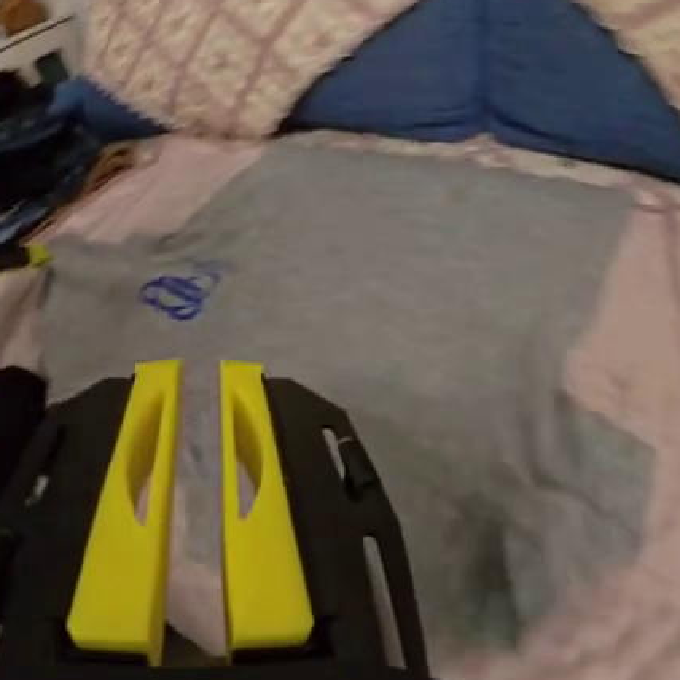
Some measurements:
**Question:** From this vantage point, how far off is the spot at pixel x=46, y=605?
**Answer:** About 4.9 centimeters.

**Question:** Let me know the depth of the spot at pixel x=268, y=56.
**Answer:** About 73.7 centimeters.

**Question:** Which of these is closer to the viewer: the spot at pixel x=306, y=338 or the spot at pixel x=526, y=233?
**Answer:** The spot at pixel x=306, y=338.

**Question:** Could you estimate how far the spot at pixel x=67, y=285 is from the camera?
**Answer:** About 57.8 centimeters.

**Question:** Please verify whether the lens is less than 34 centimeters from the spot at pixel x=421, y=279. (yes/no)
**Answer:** No.

